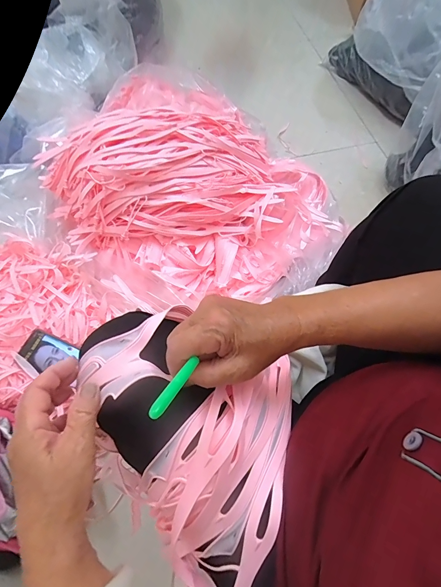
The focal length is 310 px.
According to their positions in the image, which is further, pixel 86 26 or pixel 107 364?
pixel 86 26

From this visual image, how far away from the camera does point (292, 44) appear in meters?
1.269

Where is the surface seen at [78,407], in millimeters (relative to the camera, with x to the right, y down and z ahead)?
(-113, 91, 248)

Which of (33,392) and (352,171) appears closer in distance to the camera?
(33,392)

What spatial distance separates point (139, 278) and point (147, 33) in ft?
3.088

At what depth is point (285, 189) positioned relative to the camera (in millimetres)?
755

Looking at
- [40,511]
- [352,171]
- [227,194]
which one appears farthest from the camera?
[352,171]

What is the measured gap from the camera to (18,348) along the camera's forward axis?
61.2 centimetres

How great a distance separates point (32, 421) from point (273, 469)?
8.23 inches

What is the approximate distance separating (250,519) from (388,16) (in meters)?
1.233

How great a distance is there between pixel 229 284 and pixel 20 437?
1.745 feet

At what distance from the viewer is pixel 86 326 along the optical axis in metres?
0.653

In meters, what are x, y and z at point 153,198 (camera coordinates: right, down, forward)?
(-0.149, -0.213, 0.699)

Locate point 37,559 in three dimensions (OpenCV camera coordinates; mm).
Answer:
(-116, 169, 199)

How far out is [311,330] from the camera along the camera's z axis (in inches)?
10.55

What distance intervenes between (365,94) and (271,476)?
123.5cm

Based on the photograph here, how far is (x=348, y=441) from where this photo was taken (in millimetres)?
265

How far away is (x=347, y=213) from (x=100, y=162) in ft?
2.166

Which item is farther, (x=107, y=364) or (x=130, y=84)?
(x=130, y=84)

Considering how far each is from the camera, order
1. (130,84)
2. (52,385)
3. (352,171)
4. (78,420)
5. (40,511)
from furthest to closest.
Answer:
(352,171), (130,84), (52,385), (78,420), (40,511)

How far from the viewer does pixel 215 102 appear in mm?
876

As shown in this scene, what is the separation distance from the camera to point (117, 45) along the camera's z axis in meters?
0.879

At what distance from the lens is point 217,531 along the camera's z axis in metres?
0.273
